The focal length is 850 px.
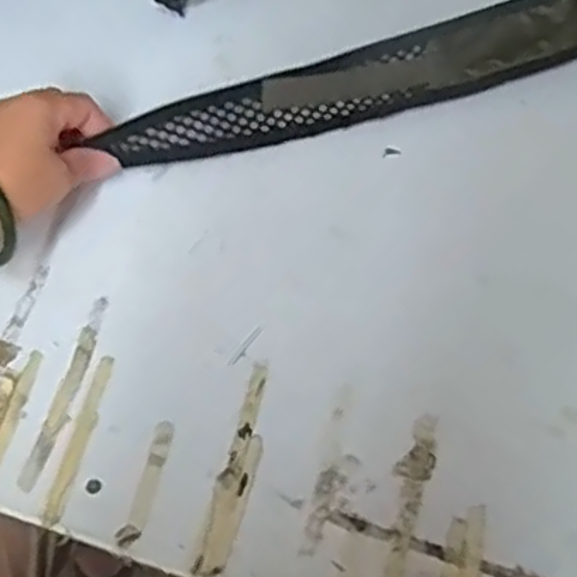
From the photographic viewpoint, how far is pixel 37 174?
1.522ft

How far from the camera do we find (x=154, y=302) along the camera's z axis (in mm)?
519

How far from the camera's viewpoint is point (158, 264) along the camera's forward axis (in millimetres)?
528

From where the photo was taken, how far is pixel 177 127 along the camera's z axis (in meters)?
0.537

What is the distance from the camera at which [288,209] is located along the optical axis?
1.795 ft

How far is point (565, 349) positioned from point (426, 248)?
0.327 feet

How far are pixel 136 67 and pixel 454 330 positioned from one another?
0.281 metres

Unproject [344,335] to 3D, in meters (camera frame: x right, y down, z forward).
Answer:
(0.033, 0.028, 0.516)

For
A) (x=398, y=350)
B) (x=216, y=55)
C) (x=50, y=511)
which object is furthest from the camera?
(x=216, y=55)

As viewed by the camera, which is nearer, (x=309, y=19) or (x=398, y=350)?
(x=398, y=350)

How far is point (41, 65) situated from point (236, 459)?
313 millimetres

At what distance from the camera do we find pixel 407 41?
596 mm

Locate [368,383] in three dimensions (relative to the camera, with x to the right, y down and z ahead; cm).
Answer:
(4.6, 5.5, 50.7)

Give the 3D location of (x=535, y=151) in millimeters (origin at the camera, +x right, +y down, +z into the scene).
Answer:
(159, -90, 565)

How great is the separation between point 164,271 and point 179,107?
0.106 meters

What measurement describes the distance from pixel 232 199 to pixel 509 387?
0.671 ft

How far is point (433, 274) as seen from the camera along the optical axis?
1.754 feet

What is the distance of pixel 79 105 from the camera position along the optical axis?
1.618 feet

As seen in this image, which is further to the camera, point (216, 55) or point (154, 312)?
point (216, 55)

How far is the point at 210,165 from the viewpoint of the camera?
0.551 metres

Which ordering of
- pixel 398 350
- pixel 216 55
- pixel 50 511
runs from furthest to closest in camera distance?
pixel 216 55 > pixel 398 350 > pixel 50 511

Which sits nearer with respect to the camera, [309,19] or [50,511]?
[50,511]
